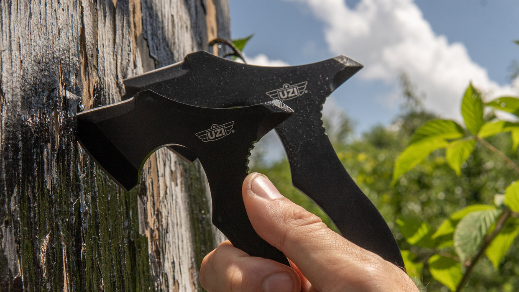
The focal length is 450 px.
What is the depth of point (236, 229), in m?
0.21
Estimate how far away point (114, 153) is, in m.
0.19
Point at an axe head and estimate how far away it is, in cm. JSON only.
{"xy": [249, 87], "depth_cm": 21.5}
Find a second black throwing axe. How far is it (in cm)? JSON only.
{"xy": [292, 131], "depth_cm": 22.0}
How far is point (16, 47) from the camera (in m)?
0.16
